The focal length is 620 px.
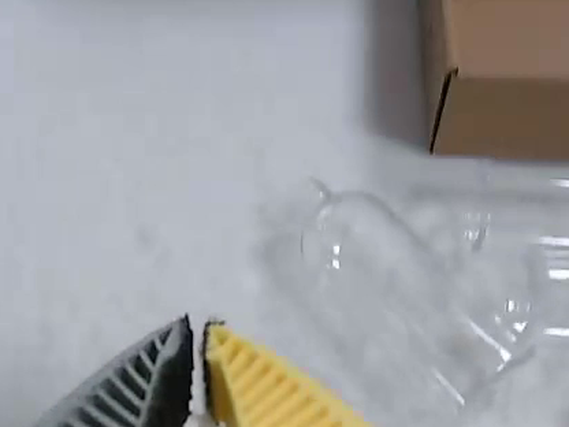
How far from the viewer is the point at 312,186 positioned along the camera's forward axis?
0.30 metres

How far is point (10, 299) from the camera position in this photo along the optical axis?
0.26 m

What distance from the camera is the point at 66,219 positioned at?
27.5 centimetres

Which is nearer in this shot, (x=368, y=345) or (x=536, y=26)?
(x=368, y=345)

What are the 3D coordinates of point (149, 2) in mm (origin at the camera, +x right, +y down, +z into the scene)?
(-79, -124, 361)

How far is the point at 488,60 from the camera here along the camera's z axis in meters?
0.34

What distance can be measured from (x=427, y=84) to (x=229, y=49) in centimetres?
10.7

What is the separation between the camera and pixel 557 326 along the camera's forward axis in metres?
0.26

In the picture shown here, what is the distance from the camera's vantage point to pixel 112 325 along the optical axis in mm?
253

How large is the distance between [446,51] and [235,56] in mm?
117

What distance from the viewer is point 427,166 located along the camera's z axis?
0.31m

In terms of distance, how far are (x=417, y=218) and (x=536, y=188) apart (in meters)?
0.06

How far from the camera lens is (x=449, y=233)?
29.0 centimetres

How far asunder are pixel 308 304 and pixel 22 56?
0.21 metres

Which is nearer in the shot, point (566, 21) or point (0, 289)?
point (0, 289)

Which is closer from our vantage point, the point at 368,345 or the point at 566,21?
the point at 368,345

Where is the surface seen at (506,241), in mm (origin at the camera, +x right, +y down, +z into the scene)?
(99, 13, 288)

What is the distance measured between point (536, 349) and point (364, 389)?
2.69 inches

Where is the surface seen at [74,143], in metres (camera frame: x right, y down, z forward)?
(-0.105, -0.035, 0.301)

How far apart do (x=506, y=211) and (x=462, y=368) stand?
8.5cm

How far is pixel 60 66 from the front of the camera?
0.33m
